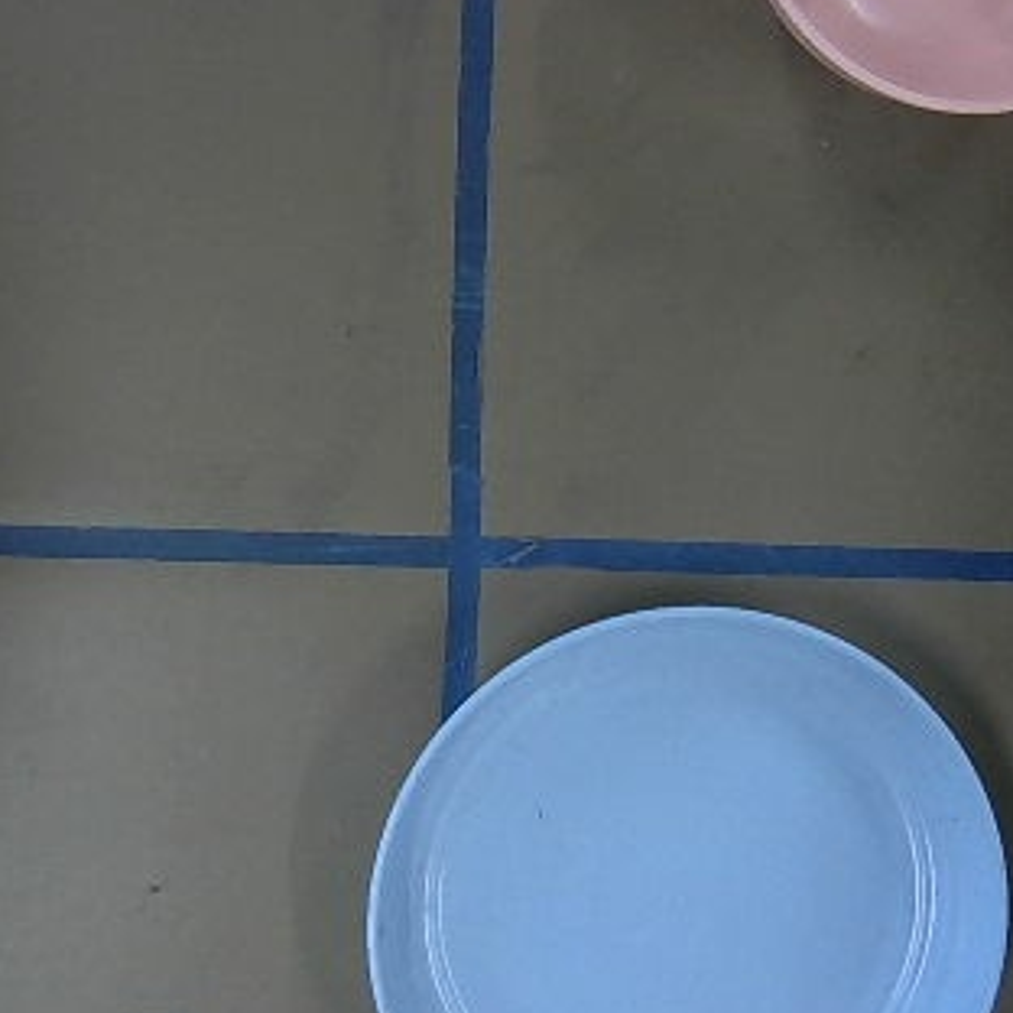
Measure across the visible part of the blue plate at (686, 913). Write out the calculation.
Physical span ≈ 20.2 cm
Edge pixels: (371, 920), (1004, 920)
Span in the image = 1004 - 371 = 633 px
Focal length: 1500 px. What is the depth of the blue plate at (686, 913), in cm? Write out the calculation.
Depth = focal length · physical span / span in the image = 1500 · 20.2 / 633 = 47.9 cm
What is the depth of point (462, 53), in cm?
46.7
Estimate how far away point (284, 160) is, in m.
0.466
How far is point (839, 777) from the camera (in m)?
0.489
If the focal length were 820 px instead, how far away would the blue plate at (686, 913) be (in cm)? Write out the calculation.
Depth = focal length · physical span / span in the image = 820 · 20.2 / 633 = 26.2 cm
